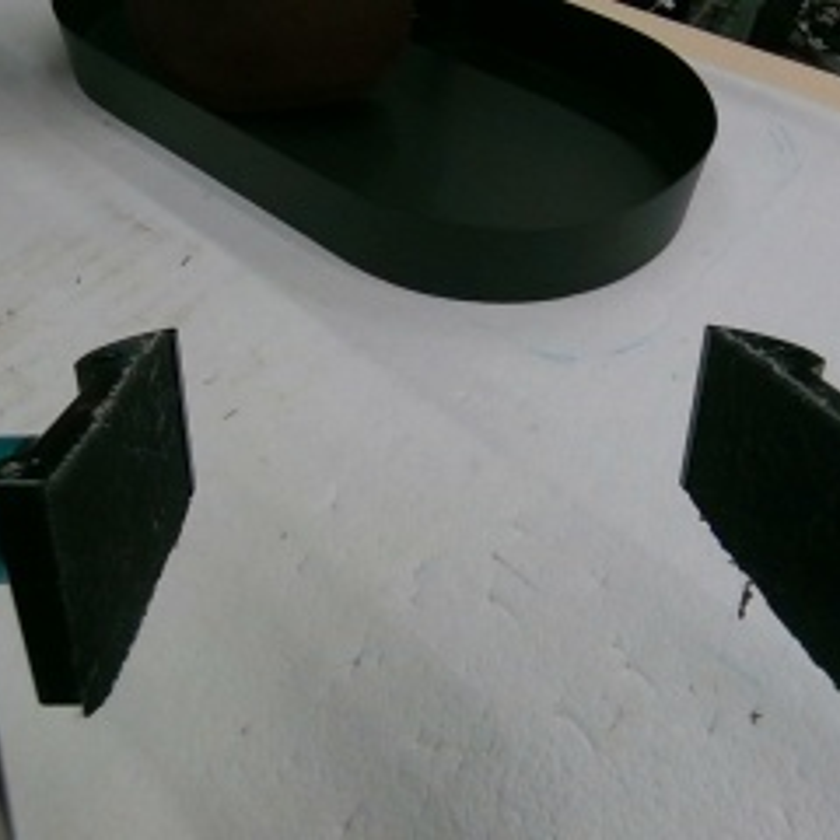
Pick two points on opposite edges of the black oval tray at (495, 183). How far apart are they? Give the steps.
Physical size ~ 19.9 cm
Edges: (169, 150), (708, 150)
Size in pixels = 708 - 169 = 539 px
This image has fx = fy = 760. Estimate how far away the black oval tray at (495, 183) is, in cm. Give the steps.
Distance from the camera = focal length * physical size / size in pixels = 760 * 19.9 / 539 = 28.1 cm
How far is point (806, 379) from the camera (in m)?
0.089
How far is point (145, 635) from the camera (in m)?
0.175
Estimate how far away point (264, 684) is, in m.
0.168
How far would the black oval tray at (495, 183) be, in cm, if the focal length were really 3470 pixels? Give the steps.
Distance from the camera = focal length * physical size / size in pixels = 3470 * 19.9 / 539 = 128.1 cm
